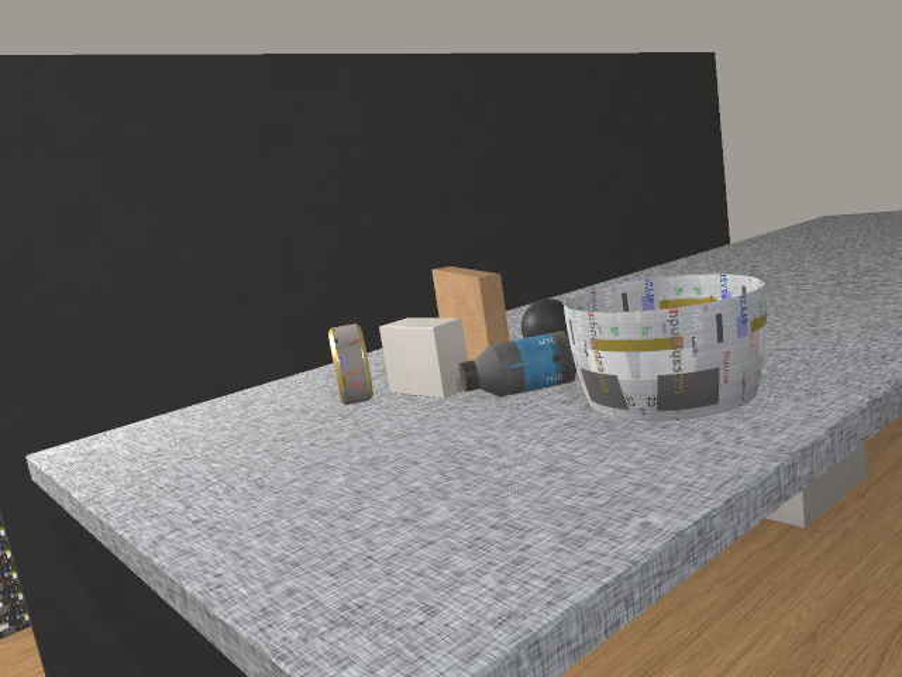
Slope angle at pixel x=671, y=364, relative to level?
83°
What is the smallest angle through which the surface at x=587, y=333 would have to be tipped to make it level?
87°
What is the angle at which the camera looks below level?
11°
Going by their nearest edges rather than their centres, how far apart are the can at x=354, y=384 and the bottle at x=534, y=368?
95 mm
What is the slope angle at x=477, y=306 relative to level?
89°
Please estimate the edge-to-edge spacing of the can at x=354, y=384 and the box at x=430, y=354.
21 mm
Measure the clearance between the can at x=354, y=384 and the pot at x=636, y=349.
216 mm
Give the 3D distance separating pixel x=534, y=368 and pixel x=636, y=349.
153 mm
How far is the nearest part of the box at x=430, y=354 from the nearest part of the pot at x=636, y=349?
135 mm
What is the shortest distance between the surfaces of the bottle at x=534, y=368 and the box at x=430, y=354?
23 mm
